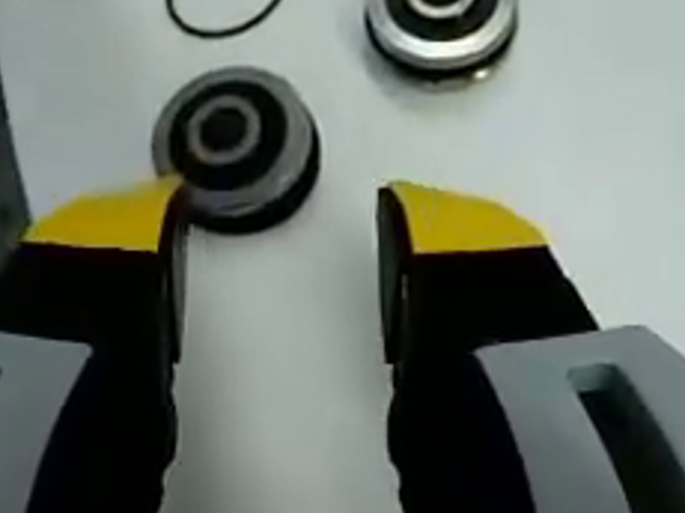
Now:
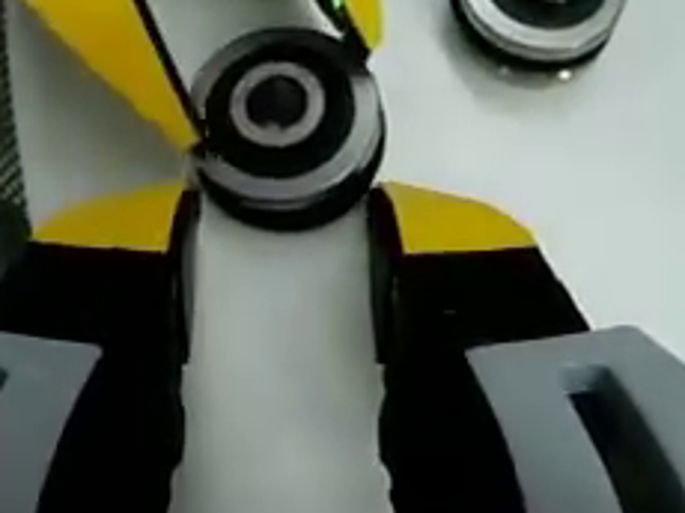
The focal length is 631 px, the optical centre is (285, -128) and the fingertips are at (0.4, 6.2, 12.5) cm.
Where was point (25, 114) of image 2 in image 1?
[22, 144]
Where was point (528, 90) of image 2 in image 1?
[444, 96]
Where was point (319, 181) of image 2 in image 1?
[265, 189]
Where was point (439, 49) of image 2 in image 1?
[361, 70]
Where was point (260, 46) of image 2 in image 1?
[207, 85]
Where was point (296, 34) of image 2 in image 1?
[236, 72]
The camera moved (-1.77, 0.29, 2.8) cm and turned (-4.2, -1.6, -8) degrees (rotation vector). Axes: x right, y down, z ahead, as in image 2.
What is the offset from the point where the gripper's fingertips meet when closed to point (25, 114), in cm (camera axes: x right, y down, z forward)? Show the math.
Same point in image 1: (22, 144)
Lens distortion: too large to triangulate
Depth ~ 14.9 cm
Right of the camera ~ -6.9 cm
Down from the camera ~ 6.4 cm
Offset = (right, down, depth) - fingertips = (-6.9, 6.4, 14.9) - (0.4, 6.2, 12.5) = (-7.3, 0.2, 2.4) cm
Would closing now pinch that exact spot? no
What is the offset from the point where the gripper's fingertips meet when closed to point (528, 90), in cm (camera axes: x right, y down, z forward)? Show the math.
Same point in image 1: (444, 96)
Lens distortion: too large to triangulate
Depth ~ 13.6 cm
Right of the camera ~ 5.8 cm
Down from the camera ~ 5.2 cm
Offset = (right, down, depth) - fingertips = (5.8, 5.2, 13.6) - (0.4, 6.2, 12.5) = (5.4, -1.0, 1.1) cm
Would closing now pinch that exact spot? no
